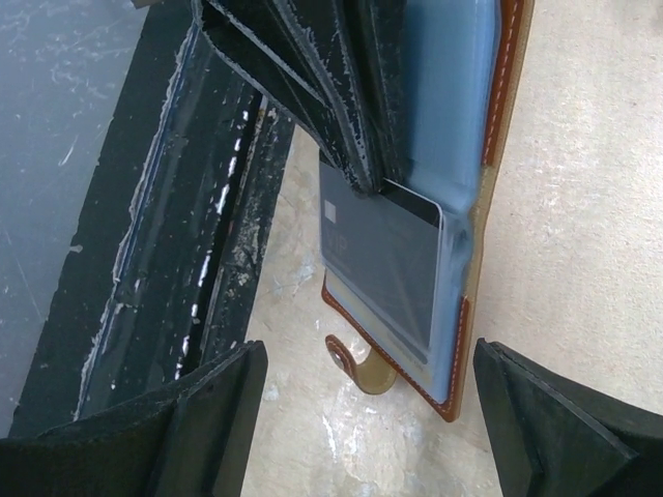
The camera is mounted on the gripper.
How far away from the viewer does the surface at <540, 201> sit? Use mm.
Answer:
Roughly 211 mm.
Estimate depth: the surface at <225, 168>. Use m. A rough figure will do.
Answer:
About 0.29 m from the camera.
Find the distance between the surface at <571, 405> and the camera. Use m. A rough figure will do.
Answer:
The camera is 0.08 m from the surface at <571, 405>.
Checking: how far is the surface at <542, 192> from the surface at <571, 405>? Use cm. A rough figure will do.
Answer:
About 16 cm, straight-line.
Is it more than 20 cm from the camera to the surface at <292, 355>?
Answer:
yes
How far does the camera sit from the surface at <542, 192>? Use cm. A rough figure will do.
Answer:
Somewhere near 21 cm.
